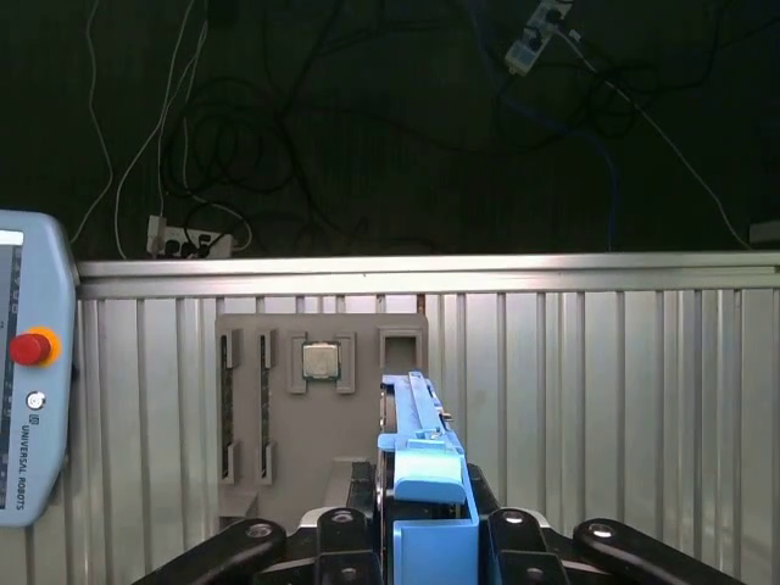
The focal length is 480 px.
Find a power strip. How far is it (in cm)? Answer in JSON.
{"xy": [183, 238], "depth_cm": 127.1}
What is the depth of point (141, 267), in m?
0.472
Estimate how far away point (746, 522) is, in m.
0.481
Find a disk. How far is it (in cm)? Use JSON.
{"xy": [421, 469], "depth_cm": 12.3}
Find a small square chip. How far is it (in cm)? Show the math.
Pixel: (322, 361)
Edge pixels: (302, 361), (338, 361)
Size in the image = 338 - 302 = 36 px
Real size: about 3.3 cm
Depth = focal length * real size / size in the image = 480 * 3.3 / 36 = 44.0 cm
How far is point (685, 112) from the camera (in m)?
1.287
